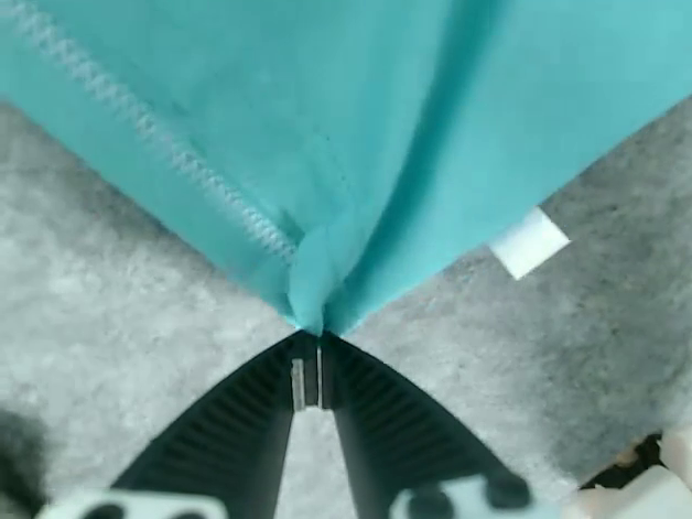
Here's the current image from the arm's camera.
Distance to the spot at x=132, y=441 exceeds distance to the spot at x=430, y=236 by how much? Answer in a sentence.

How much farther the spot at x=132, y=441 is than the spot at x=430, y=236 from the camera: 3.0 centimetres.

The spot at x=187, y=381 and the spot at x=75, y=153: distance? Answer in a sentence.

In the real scene, the spot at x=187, y=381 and the spot at x=75, y=153 are separated by 6.9 centimetres, point to point.

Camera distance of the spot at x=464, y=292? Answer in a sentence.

From where the picture was taken, the spot at x=464, y=292 is about 14.5 centimetres away.

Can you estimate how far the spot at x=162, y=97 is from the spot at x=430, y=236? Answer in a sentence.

Measured point to point, the spot at x=430, y=236 and the spot at x=162, y=97 are 6.6 centimetres apart.

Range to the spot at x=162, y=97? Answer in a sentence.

From the viewpoint of this photo, the spot at x=162, y=97 is 10.2 centimetres away.

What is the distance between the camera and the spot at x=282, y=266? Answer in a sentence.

From where the picture was taken, the spot at x=282, y=266 is about 11.9 centimetres away.

